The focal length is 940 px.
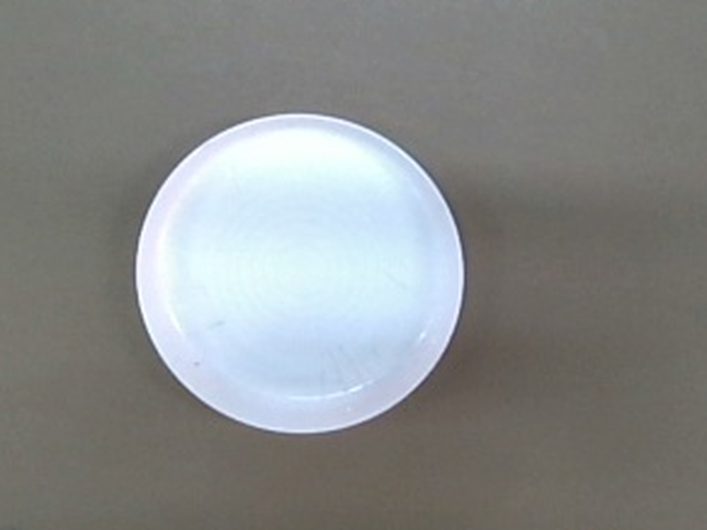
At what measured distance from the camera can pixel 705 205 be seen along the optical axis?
0.542 meters

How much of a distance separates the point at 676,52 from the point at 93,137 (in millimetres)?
337

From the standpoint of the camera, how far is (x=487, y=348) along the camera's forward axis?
56.1 centimetres

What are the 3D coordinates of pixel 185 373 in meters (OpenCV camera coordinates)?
(-0.097, 0.062, 0.552)

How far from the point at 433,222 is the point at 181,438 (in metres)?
0.202

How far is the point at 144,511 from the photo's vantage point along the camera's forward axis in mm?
585

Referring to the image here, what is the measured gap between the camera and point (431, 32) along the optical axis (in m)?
0.525

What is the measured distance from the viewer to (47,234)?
0.552 m

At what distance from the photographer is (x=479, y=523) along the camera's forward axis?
1.910ft

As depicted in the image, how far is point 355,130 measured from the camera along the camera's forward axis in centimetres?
52.4

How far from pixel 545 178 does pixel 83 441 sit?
0.318 m

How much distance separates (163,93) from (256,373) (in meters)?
0.170

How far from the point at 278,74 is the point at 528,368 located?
22.7 cm

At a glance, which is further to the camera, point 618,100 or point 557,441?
point 557,441

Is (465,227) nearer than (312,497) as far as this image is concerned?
Yes

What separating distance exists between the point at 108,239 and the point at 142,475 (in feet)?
0.480

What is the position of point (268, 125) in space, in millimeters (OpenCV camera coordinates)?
(-47, -78, 524)

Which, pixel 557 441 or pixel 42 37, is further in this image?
pixel 557 441

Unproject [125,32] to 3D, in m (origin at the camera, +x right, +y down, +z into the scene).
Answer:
(-0.129, -0.132, 0.528)

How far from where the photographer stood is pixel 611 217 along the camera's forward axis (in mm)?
544

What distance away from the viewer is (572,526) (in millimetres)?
581
